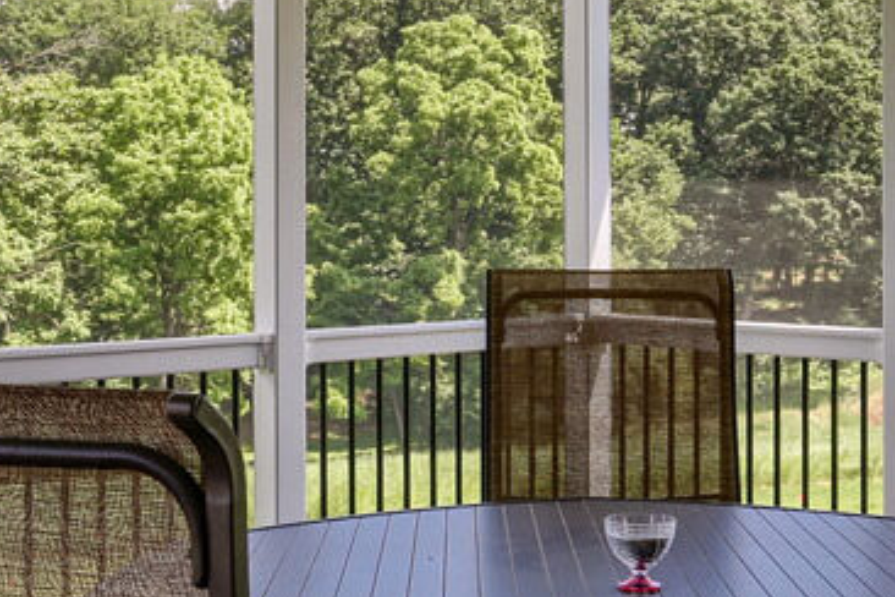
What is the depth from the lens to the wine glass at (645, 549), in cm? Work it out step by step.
Opposite edges: (640, 514), (640, 595)
Actual span parallel to the image plane: about 11.8 cm
Span in pixels = 595 - 514 = 81 px
Focal length: about 1620 px
Distance from the camera = focal length * actual span / span in pixels = 1620 * 11.8 / 81 = 236.0 cm
